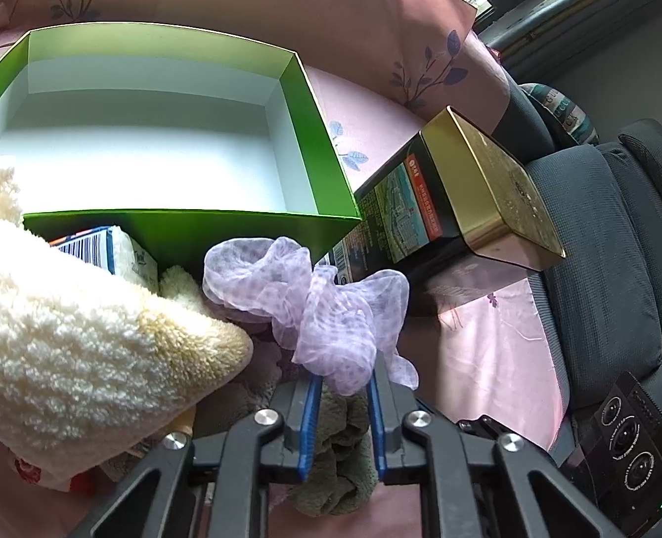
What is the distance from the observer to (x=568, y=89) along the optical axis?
844 millimetres

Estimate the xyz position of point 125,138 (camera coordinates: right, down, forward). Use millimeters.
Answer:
(-161, -103, 181)

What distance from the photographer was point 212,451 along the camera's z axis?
0.227 ft

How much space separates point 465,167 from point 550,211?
0.673m

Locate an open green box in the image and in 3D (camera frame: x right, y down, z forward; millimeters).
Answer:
[184, 230], at (-63, -17, 119)

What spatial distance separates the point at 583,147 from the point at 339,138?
2.708ft

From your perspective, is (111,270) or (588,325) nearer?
(111,270)

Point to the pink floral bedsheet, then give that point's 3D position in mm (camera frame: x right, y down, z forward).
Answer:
(496, 356), at (206, 108, 327)

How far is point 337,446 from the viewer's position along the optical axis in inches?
6.04

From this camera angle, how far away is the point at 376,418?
0.082 m

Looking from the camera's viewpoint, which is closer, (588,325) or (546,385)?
(546,385)

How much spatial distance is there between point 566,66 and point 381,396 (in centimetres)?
155.0

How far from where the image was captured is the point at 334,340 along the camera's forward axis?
0.345ft

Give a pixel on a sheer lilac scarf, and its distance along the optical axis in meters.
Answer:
(318, 306), 0.111 meters

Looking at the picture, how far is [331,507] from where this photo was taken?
129 millimetres

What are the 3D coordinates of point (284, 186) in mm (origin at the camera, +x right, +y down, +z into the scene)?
(-38, -67, 239)

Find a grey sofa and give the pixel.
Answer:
(634, 267)

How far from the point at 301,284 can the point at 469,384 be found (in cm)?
24.8

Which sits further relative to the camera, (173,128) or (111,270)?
(173,128)

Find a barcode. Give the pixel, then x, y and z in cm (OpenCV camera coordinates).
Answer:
(91, 250), at (-8.3, -0.8, 8.0)

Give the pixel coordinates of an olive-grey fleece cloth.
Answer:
(338, 464)

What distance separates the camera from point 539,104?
0.712 meters

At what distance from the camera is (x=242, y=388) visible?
0.143m
